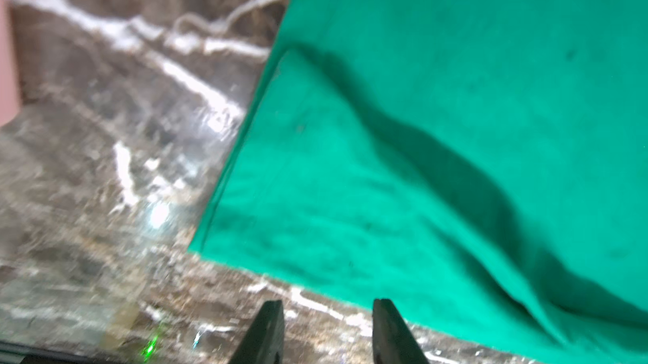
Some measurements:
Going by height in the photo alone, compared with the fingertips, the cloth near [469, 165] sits higher.
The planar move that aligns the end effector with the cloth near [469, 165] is 70 mm to the right and 27 mm up.
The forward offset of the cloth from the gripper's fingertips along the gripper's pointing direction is 54 mm.
